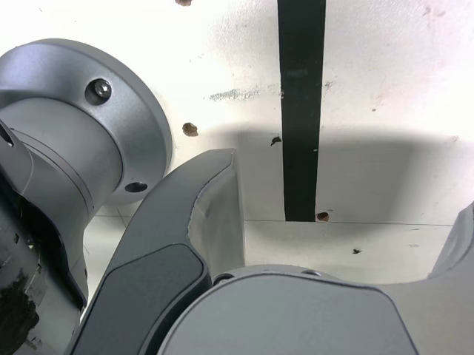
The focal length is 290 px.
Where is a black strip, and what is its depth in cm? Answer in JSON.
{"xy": [301, 18], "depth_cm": 12.4}
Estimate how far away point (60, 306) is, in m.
0.116
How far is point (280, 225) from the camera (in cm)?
20.3
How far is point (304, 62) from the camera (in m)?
0.135
